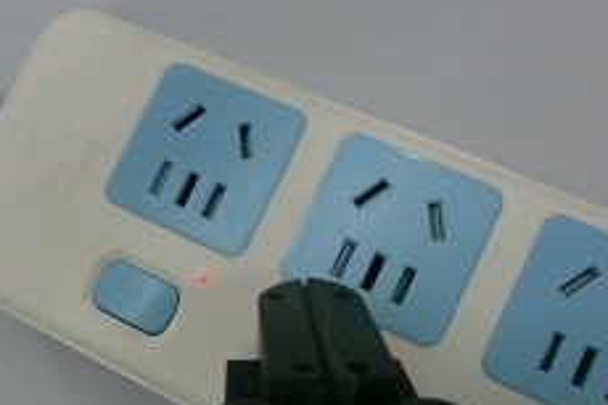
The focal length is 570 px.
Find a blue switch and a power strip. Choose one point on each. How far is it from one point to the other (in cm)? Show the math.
Blue switch: at (136, 295), depth ≈ 11.8 cm
Power strip: at (56, 197), depth ≈ 12.4 cm
Gap across the image ≈ 2.8 cm
Depth gap = 12.4 - 11.8 = 0.6 cm
Total distance = sqrt(gap across the image^2 + depth gap^2) = sqrt(2.8^2 + 0.6^2) = 2.9 cm
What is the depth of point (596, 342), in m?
0.10
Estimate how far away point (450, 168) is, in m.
0.11
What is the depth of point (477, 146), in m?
0.14
